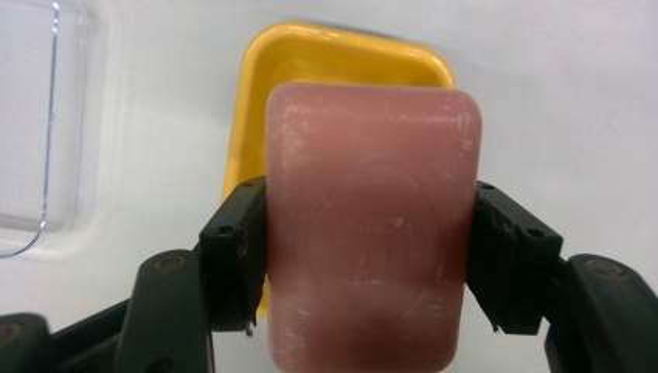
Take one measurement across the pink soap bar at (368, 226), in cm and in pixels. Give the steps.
Real size ≈ 4.9 cm
Endpoints: (269, 226), (469, 226)
Size in pixels = 469 - 269 = 200 px
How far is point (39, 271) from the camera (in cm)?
18.6
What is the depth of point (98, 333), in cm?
6.1
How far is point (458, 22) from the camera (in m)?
0.176
